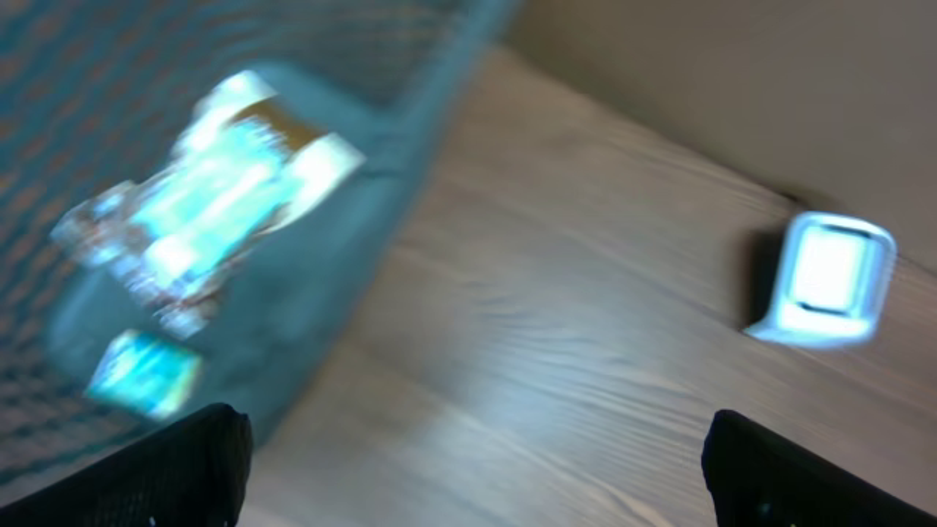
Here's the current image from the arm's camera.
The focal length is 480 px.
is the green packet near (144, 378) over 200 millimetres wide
no
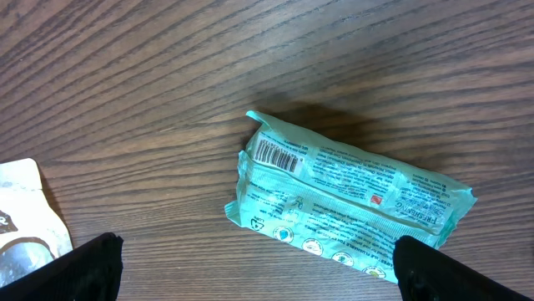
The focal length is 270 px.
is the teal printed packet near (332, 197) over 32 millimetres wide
yes
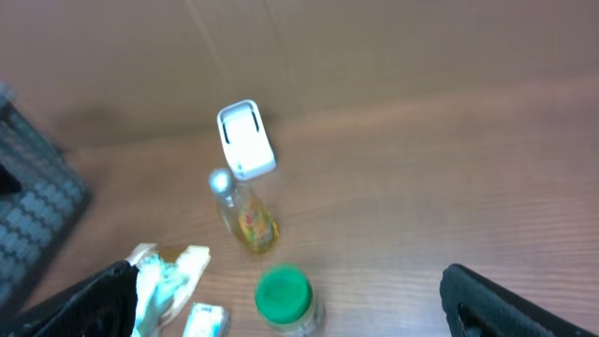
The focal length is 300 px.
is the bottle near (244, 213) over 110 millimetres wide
no
